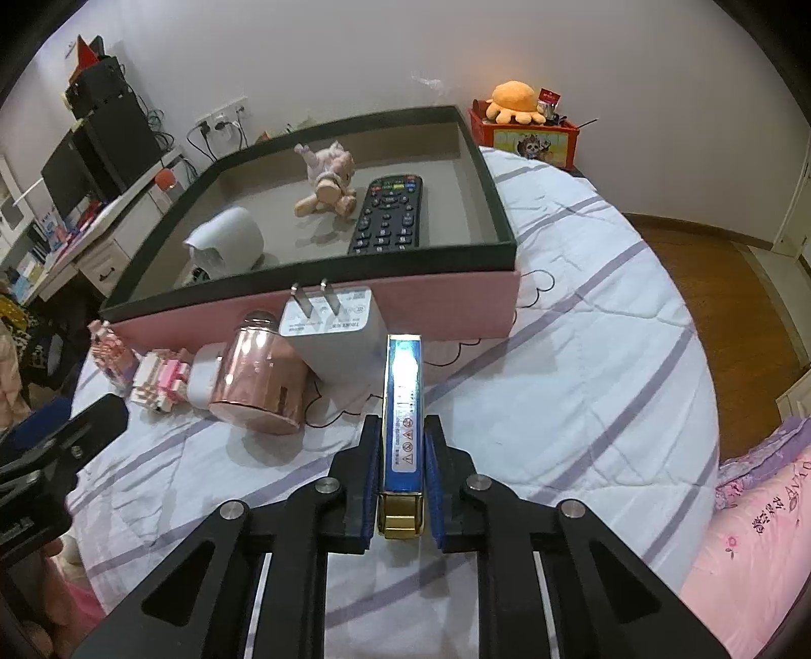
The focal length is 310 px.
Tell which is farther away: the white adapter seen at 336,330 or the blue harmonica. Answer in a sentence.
Between the white adapter seen at 336,330 and the blue harmonica, the more distant from the lens is the white adapter.
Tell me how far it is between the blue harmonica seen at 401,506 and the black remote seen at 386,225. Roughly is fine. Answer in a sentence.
Measured point to point, the blue harmonica seen at 401,506 and the black remote seen at 386,225 are 0.16 m apart.
